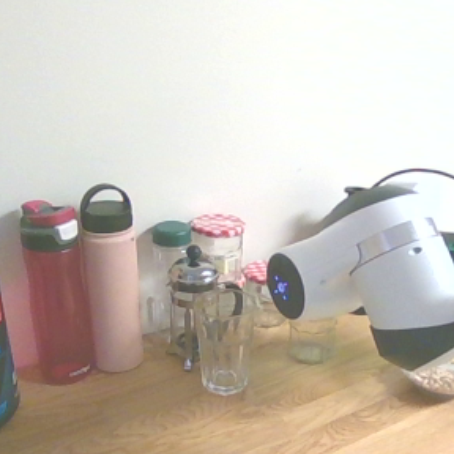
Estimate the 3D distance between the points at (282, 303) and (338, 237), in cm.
9.3
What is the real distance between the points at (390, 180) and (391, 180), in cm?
0.2
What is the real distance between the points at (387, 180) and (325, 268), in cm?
19.5
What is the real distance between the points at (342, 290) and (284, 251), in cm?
7.2
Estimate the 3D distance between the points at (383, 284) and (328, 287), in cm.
6.2
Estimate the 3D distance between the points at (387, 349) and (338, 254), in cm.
10.1
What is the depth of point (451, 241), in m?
0.827
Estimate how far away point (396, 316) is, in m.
0.567
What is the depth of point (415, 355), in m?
0.566
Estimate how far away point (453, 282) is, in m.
0.572
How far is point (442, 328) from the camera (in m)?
0.550
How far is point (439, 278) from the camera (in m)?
0.566
